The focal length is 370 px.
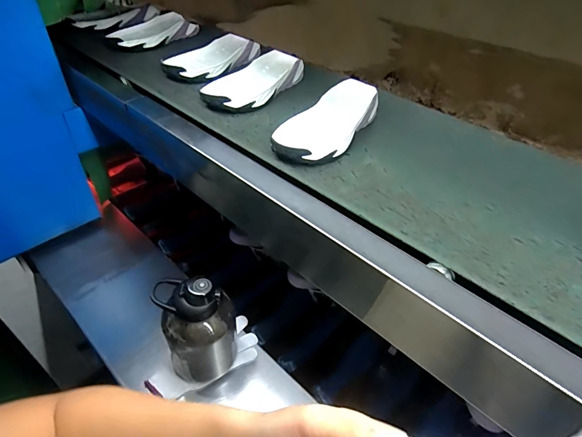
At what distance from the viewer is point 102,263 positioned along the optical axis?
2.433 feet

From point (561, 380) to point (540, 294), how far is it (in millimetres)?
84

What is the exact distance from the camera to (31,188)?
0.772 metres

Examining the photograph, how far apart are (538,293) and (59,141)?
2.581ft

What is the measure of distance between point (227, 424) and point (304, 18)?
9.28 inches

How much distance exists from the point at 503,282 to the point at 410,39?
0.972 feet

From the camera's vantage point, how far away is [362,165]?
48.4 cm

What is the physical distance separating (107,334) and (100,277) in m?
0.112

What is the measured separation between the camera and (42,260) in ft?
2.332

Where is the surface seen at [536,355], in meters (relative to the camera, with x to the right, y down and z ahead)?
(0.198, 0.111, 0.299)

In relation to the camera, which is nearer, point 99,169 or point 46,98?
point 46,98

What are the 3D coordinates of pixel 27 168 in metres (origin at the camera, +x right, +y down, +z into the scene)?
(-0.532, -0.102, 0.731)

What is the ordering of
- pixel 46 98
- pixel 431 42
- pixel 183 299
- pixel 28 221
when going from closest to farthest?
1. pixel 431 42
2. pixel 183 299
3. pixel 46 98
4. pixel 28 221

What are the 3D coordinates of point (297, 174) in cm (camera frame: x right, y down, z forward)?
(0.8, -5.4, 45.5)

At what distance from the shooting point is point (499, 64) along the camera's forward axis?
0.404 feet

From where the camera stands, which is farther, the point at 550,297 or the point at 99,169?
the point at 99,169

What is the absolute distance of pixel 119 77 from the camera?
0.546 metres

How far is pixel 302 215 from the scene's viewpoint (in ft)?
1.339

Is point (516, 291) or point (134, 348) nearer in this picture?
point (516, 291)

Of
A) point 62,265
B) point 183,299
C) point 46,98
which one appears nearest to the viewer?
point 183,299

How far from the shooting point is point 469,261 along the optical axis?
0.369 metres

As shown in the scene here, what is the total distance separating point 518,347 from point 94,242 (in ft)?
2.488

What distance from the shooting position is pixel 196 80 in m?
0.564
